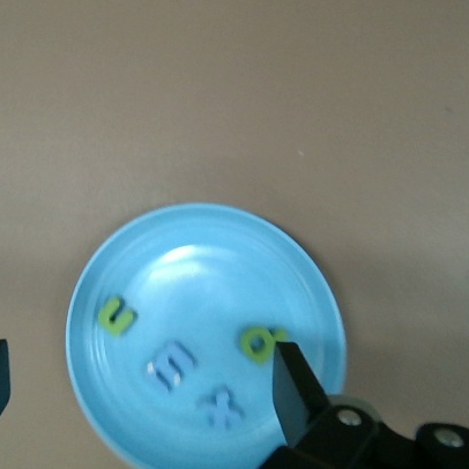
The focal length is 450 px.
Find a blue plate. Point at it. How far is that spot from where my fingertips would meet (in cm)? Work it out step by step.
Where the fingertips would meet: at (140, 366), depth ≈ 16.4 cm
Blue plate: at (186, 298), depth ≈ 33.9 cm
Forward = object depth − fingertip depth = 33.9 − 16.4 = 17.5 cm
Right of the fingertips ≈ 2.4 cm
Down from the fingertips ≈ 1.5 cm
Straight-line distance = √(forward² + right² + down²) = √(17.5² + 2.4² + 1.5²) = 17.7 cm
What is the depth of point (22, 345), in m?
0.36
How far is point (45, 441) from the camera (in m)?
0.35
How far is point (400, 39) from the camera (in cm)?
33.4
